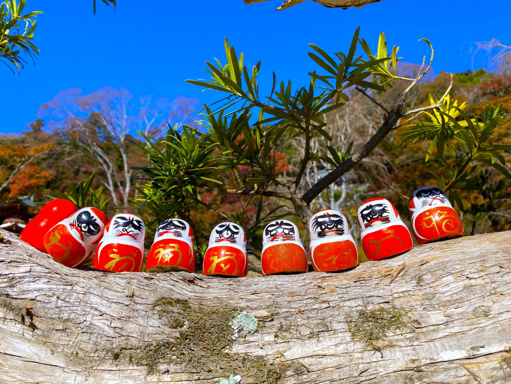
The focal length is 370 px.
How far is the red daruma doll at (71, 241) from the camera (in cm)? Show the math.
Endpoints: (101, 210), (53, 258)
Real size ≈ 6.0 cm
Apparent size = sqrt((101 - 53)^2 + (258 - 210)^2) = 68 px
Distance = focal length * real size / apparent size = 370 * 6.0 / 68 = 32.6 cm
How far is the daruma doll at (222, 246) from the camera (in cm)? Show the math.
Endpoints: (225, 222), (225, 275)
Real size ≈ 4.7 cm
Apparent size = 275 - 222 = 53 px
Distance = focal length * real size / apparent size = 370 * 4.7 / 53 = 32.8 cm
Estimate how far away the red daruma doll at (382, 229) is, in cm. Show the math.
Endpoints: (372, 198), (390, 256)
Real size ≈ 5.2 cm
Apparent size = sqrt((390 - 372)^2 + (256 - 198)^2) = 61 px
Distance = focal length * real size / apparent size = 370 * 5.2 / 61 = 31.5 cm
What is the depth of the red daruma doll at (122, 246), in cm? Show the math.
Endpoints: (119, 213), (119, 272)
Real size ≈ 5.1 cm
Apparent size = 272 - 213 = 59 px
Distance = focal length * real size / apparent size = 370 * 5.1 / 59 = 32.0 cm
